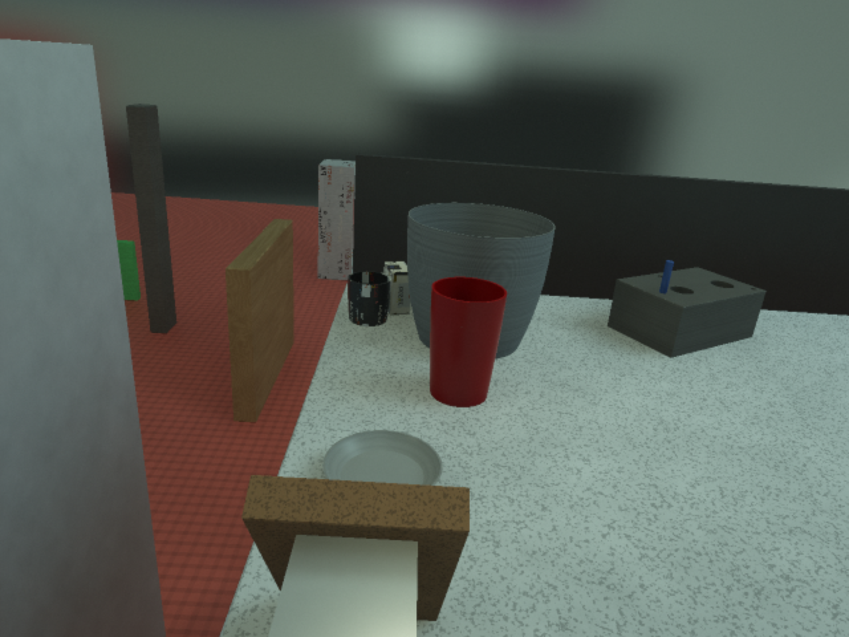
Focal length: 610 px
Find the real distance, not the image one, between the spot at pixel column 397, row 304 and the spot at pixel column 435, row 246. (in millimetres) 181 millimetres
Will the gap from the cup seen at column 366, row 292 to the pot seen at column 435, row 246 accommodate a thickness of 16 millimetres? yes
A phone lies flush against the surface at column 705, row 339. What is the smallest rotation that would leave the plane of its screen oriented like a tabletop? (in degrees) 90°
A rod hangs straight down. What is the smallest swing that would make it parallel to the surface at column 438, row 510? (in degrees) 59°
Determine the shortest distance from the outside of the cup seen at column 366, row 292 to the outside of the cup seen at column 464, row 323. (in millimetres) 154 millimetres
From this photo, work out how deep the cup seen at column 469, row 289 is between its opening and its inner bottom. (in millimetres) 113 millimetres
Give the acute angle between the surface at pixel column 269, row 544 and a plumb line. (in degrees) 31°
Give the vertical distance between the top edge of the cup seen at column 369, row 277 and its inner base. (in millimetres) 50 millimetres
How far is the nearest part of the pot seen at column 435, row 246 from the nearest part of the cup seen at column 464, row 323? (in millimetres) 23 millimetres
